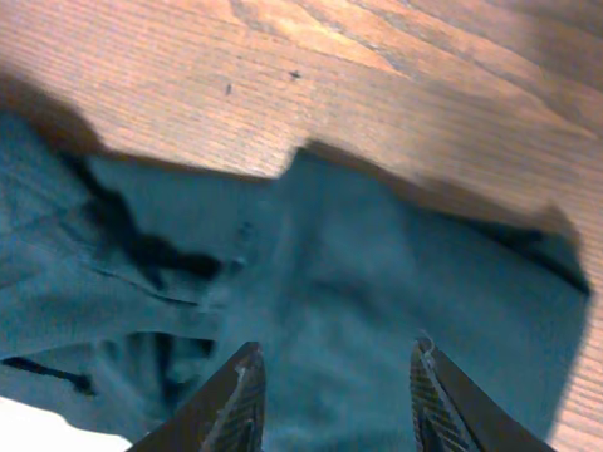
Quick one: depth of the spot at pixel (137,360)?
21.3 cm
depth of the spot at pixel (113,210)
23.1 cm
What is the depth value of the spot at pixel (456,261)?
19.5 cm
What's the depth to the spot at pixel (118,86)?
24.1 cm
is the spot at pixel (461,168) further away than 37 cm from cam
No
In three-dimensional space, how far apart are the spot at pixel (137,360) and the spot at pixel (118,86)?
15.3 cm
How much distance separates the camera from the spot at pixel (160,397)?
21.3 cm
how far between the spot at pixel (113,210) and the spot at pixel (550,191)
23.4 cm
